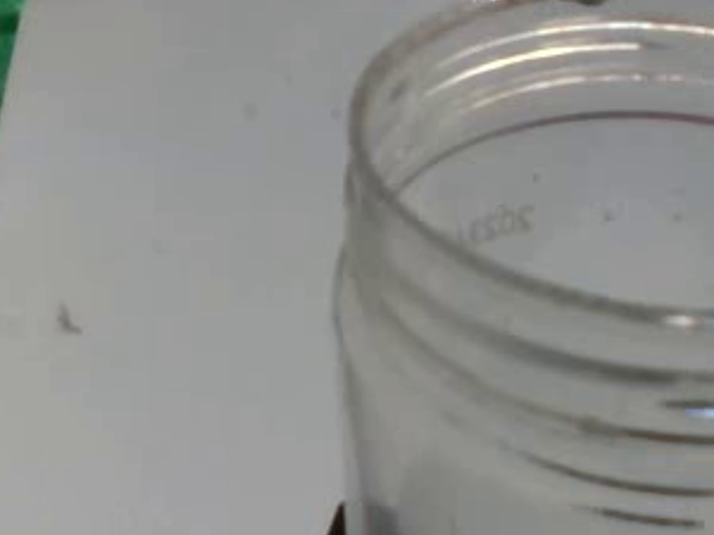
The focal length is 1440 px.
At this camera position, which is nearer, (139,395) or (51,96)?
(139,395)

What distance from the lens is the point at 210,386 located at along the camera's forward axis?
0.45 metres

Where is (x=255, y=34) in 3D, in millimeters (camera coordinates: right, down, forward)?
(-45, -103, 640)

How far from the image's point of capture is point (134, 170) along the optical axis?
21.83 inches

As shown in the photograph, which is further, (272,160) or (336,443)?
(272,160)

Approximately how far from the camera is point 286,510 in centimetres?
40.0

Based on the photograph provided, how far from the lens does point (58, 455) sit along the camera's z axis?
0.43m

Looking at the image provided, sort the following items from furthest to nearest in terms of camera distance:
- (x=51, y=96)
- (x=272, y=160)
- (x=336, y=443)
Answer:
(x=51, y=96) > (x=272, y=160) > (x=336, y=443)

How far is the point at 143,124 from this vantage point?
22.94 inches

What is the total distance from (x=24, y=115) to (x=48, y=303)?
136 millimetres

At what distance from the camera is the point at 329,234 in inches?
19.98

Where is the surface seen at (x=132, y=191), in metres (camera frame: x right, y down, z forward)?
(-0.085, -0.029, 0.542)

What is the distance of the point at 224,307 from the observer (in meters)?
0.48

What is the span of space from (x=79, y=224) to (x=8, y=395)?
3.71 inches

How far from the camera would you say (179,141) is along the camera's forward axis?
57.0 cm

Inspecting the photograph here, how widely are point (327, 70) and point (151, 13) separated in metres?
0.11

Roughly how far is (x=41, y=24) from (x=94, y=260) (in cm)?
20.1

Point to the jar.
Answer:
[684, 436]
